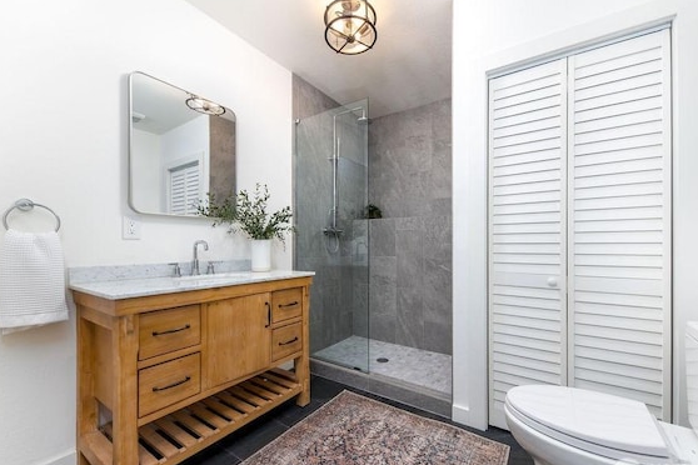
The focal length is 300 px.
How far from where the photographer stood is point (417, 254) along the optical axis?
2.80 metres

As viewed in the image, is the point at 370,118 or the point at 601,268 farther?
the point at 370,118

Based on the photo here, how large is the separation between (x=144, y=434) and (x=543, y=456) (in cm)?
165

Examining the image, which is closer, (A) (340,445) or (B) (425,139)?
(A) (340,445)

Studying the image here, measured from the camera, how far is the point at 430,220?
2738mm

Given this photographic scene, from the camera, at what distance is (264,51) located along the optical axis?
2354 millimetres

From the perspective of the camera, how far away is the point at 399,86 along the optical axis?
9.05ft

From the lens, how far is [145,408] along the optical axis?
3.96 feet

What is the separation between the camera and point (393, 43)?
7.18ft

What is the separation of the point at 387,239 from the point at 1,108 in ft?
8.18

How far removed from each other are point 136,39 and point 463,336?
7.81ft

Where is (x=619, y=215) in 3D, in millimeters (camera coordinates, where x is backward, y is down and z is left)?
(-1314, -75, -1240)

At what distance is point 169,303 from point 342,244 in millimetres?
1586

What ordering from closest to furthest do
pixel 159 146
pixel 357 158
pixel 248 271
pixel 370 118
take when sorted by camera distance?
1. pixel 159 146
2. pixel 248 271
3. pixel 357 158
4. pixel 370 118

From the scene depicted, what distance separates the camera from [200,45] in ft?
6.49

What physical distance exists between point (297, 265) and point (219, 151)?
3.45 feet

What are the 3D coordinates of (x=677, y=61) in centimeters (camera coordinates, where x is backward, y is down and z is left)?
(-119, -70, -134)

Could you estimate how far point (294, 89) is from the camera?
104 inches

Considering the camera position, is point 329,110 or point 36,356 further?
point 329,110

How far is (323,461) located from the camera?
4.47 feet

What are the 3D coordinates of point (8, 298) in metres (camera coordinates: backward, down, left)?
(-1.18, 0.25, 1.25)

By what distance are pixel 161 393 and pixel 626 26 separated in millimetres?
2517

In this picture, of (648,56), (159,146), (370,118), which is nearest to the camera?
(648,56)
